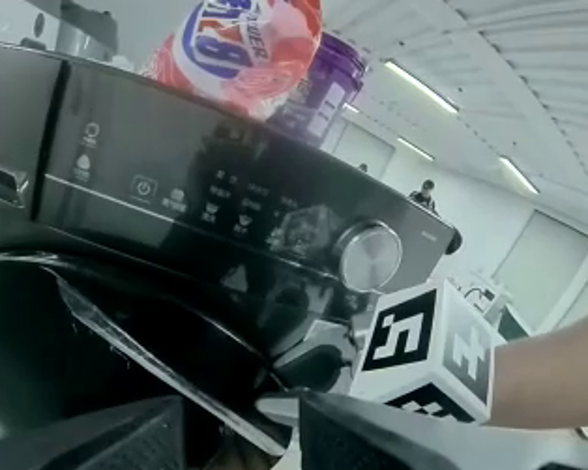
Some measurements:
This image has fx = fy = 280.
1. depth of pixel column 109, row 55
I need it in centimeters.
Pixel column 109, row 55 sits about 97.5 centimeters away.
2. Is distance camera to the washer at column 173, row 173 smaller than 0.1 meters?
Nope
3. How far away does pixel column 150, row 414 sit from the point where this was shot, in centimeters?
The depth is 6.9 centimeters.
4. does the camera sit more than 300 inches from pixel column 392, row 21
Nope
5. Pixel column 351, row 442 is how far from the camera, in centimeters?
Approximately 6.5 centimeters.
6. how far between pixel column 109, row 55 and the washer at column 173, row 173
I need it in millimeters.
Just about 1294 millimeters.
